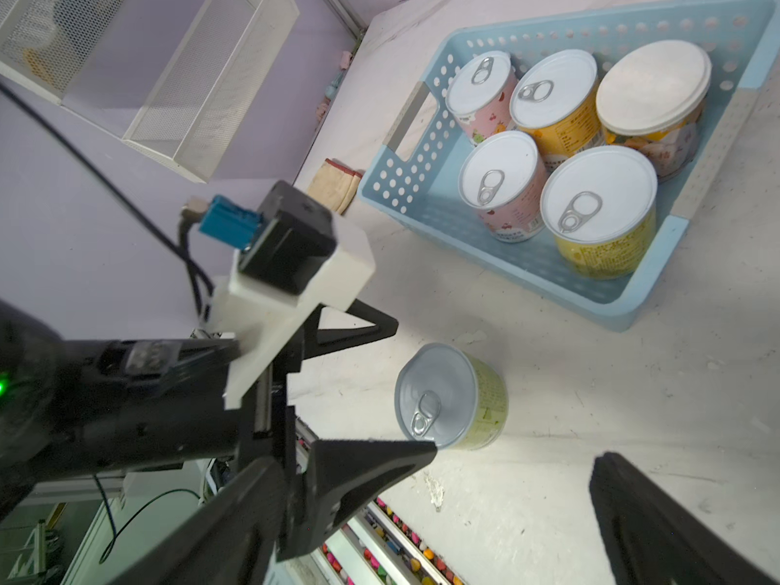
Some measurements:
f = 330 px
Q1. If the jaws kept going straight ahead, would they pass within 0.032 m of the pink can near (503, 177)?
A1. no

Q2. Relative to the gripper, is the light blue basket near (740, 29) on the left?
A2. no

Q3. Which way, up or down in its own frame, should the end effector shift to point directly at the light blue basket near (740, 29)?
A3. up

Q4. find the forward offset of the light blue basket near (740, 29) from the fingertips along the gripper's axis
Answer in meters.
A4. 0.199 m

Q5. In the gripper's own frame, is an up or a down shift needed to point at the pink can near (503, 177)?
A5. up

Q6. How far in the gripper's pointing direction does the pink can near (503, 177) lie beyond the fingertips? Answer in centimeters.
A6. 23.4 cm

